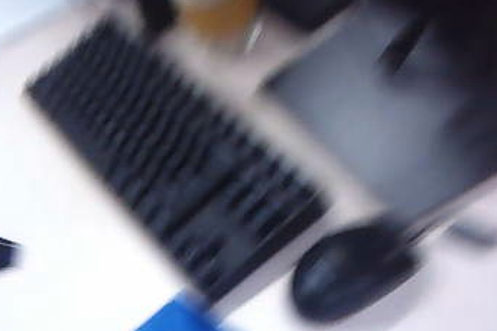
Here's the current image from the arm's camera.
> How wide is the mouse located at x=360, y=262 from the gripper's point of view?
0.062 m.
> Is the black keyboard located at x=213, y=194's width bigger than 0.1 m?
Yep.
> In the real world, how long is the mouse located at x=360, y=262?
0.102 m.
